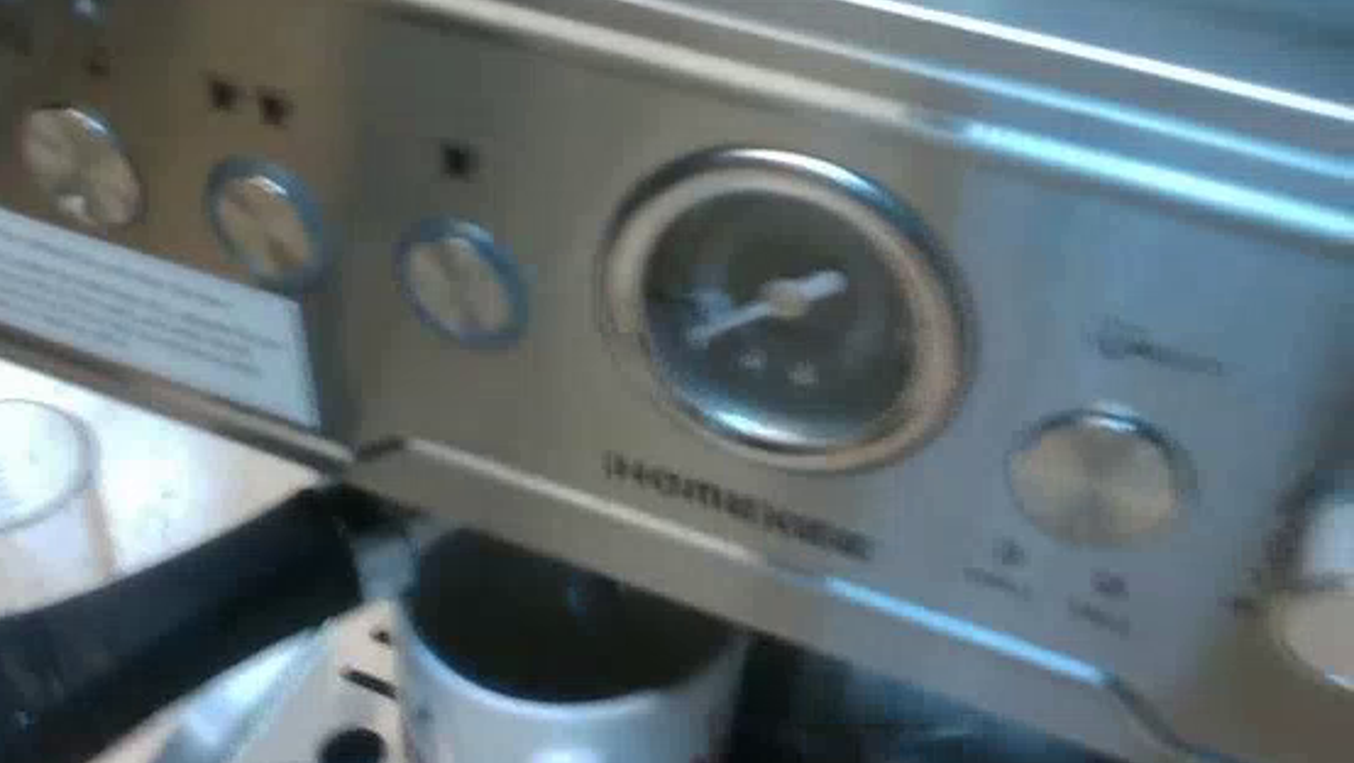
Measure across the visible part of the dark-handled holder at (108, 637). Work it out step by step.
True size ≈ 2.7 cm
Edge pixels: (45, 606), (106, 750)
Size in pixels = √((106 − 45)² + (750 − 606)²) = 156 px
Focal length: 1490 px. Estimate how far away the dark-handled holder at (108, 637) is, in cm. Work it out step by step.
Distance from the camera = focal length × true size ÷ size in pixels = 1490 × 2.7 ÷ 156 = 25.8 cm
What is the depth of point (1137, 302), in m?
0.163
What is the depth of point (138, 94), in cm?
20.2
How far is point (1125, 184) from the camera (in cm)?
15.5
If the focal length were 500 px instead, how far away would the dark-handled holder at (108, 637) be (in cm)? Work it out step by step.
Distance from the camera = focal length × true size ÷ size in pixels = 500 × 2.7 ÷ 156 = 8.7 cm
